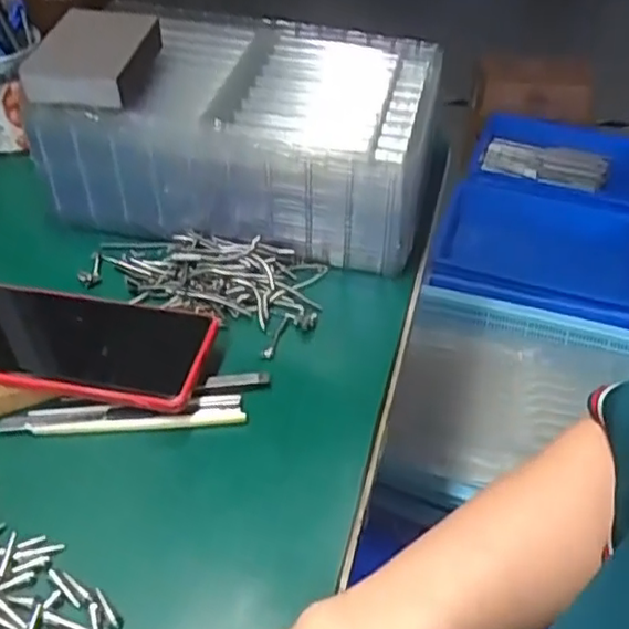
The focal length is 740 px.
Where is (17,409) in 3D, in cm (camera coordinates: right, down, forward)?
(-17.5, 5.6, 43.4)

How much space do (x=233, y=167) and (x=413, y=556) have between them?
278 millimetres

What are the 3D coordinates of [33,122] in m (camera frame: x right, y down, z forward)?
(-0.189, -0.129, 0.497)

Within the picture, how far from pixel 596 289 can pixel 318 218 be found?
1.218m

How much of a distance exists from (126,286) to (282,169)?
0.455 ft

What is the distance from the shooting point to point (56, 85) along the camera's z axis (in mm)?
478

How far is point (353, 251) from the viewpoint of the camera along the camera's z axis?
525 millimetres

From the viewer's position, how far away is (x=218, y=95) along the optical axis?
1.595 ft

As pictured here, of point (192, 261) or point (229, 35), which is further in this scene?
point (229, 35)

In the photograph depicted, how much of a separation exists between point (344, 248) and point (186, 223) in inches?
4.59

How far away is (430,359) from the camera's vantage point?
85.7 centimetres

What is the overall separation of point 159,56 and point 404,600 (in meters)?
0.413

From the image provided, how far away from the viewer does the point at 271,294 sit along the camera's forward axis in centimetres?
50.6

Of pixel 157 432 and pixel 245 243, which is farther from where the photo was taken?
pixel 245 243

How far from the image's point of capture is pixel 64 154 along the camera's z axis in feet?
1.668

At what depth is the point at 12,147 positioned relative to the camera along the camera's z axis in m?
0.608

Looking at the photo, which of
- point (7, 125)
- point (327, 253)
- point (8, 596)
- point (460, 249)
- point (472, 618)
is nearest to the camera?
point (472, 618)

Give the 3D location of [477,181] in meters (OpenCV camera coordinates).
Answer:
(0.354, -0.289, 1.601)

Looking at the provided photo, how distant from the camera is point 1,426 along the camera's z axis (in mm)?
423

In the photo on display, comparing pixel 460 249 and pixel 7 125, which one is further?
pixel 460 249

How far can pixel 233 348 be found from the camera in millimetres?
481

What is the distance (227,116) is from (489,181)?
1199 mm

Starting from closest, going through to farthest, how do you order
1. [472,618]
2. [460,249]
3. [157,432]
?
1. [472,618]
2. [157,432]
3. [460,249]
